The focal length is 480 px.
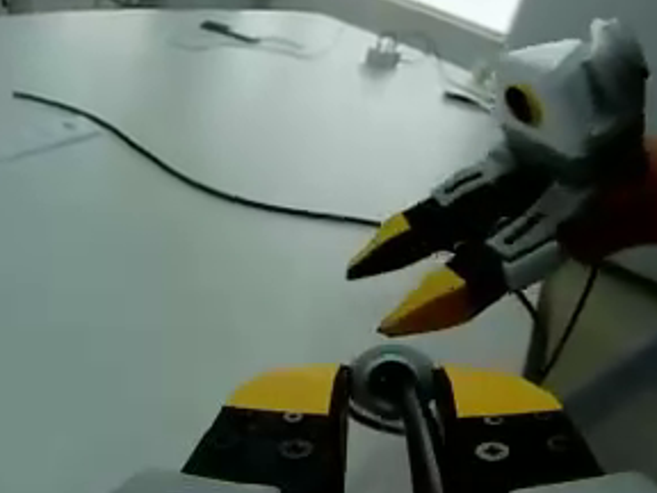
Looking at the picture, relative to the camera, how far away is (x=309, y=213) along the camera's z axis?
22.75 inches

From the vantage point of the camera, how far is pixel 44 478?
0.234m

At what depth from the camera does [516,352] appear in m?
0.457

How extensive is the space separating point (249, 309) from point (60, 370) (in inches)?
6.91

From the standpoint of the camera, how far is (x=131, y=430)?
28.8 centimetres

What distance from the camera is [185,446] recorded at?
0.962 ft

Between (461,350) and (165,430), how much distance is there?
0.277 m

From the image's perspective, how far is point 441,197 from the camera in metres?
0.287

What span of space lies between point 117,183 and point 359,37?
1533 mm

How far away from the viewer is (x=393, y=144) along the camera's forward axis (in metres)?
0.857

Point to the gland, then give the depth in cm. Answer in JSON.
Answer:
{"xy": [388, 380], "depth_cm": 12.1}

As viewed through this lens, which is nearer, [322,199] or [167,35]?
[322,199]

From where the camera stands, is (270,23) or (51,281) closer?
(51,281)

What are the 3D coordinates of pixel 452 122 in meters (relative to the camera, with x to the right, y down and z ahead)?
(0.299, -0.296, 1.105)

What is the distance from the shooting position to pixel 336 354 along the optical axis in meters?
0.403

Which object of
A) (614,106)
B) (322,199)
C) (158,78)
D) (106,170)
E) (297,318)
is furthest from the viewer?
(158,78)

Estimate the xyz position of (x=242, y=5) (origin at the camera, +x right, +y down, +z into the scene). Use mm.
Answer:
(-400, -1027, 1897)

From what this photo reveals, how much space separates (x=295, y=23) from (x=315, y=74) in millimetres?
651
